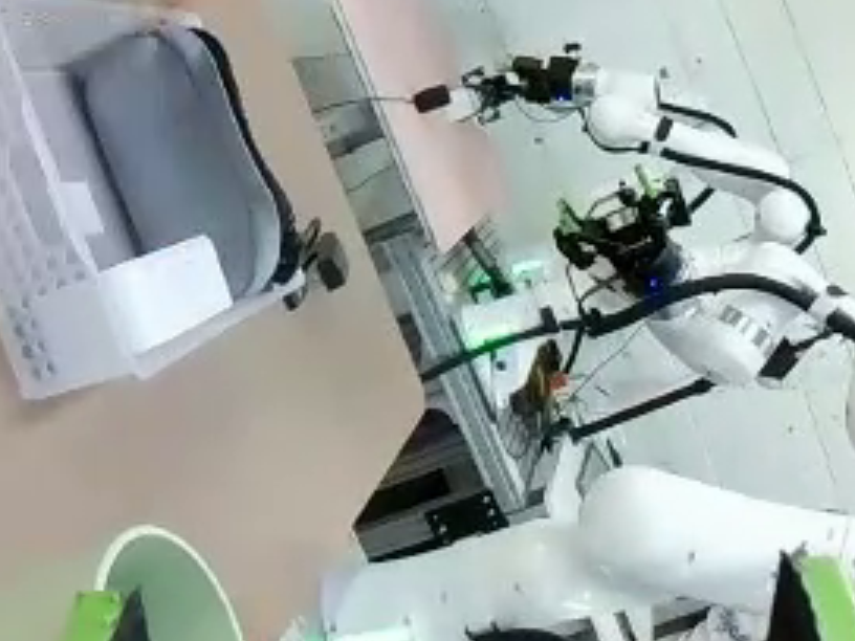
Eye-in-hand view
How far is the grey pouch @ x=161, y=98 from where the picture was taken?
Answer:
It's about 73.0 centimetres away.
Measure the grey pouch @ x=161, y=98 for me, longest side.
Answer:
Somewhere around 18.6 centimetres.
